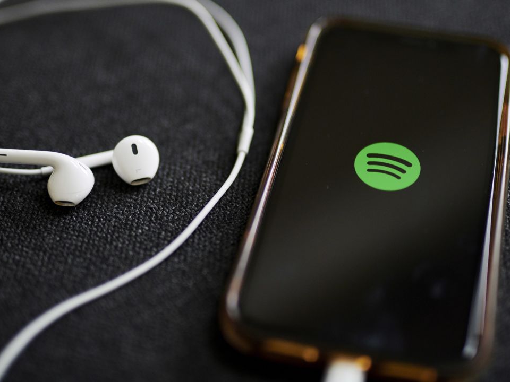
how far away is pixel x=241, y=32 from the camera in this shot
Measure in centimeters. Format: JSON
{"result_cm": 30.3}
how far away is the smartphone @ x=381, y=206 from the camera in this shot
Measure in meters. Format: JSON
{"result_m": 0.235}
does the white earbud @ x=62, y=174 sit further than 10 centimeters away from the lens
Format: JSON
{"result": true}
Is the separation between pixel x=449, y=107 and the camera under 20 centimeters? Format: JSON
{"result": false}
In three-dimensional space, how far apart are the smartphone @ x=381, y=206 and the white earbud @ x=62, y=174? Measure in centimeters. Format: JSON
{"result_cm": 9.6}
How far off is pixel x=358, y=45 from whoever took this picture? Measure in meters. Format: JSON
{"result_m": 0.274}
